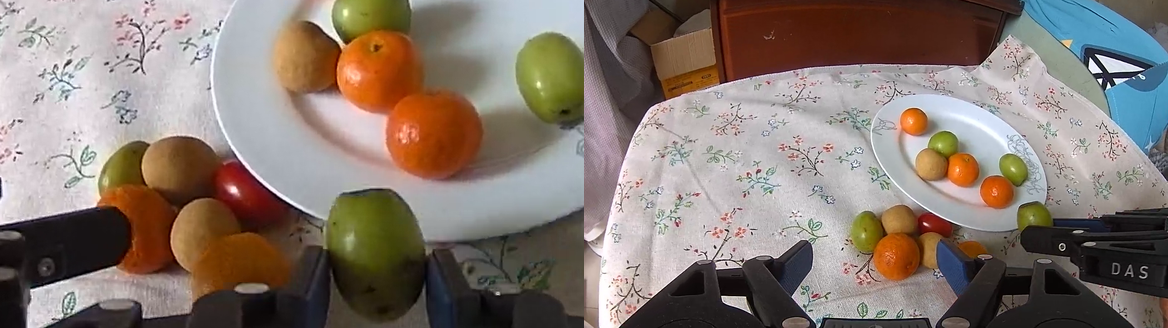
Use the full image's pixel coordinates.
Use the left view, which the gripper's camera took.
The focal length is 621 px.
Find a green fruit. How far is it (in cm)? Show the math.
Location: (375, 252)
Endpoints: (360, 190), (394, 319)
Span in the image = sqrt((394 - 360)**2 + (319 - 190)**2) = 133 px
Real span ~ 3.1 cm
Depth = focal length * real span / span in the image = 621 * 3.1 / 133 = 14.5 cm
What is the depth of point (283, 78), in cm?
24.9
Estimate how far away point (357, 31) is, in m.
0.249
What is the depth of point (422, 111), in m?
0.205
